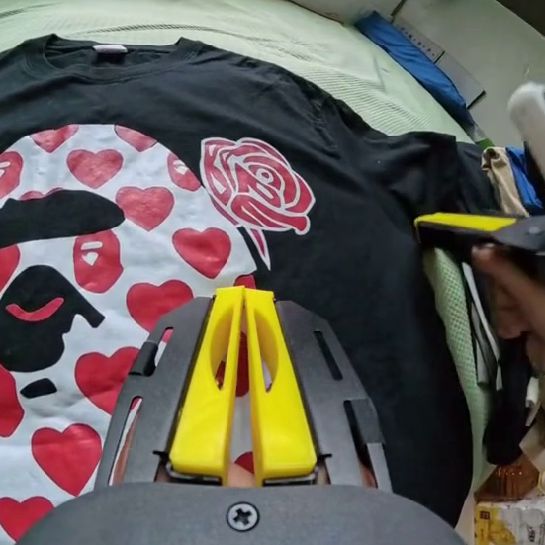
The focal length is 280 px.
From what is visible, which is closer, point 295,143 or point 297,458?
point 297,458

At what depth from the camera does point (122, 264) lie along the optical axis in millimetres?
152

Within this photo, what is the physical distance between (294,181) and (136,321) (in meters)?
0.18

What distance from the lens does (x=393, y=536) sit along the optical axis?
37mm

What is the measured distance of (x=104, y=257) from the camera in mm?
148

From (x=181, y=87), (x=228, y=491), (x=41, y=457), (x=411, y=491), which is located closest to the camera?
(x=228, y=491)

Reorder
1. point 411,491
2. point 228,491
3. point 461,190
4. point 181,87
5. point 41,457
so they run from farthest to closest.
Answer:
point 461,190
point 181,87
point 411,491
point 41,457
point 228,491

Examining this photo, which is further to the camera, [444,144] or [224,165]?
[444,144]

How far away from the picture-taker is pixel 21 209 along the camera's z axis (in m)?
0.13

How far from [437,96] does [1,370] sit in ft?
4.53

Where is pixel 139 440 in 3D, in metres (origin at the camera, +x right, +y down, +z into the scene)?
(-0.033, 0.042, 0.057)

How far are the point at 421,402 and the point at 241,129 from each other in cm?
29.2

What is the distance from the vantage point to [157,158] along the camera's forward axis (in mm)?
194

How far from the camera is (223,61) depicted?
0.966 ft

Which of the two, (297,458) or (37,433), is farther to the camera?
(37,433)

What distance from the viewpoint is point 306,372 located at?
8.3 centimetres

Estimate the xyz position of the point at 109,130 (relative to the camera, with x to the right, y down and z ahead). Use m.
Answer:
(-0.127, -0.118, 0.184)

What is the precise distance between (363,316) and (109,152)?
0.23 metres

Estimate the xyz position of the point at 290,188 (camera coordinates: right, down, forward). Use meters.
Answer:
(0.016, -0.074, 0.239)

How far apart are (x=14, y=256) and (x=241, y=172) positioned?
17.8cm

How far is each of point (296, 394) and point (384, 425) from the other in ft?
0.50

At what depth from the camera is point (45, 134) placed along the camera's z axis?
156mm

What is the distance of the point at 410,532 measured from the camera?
0.123 ft
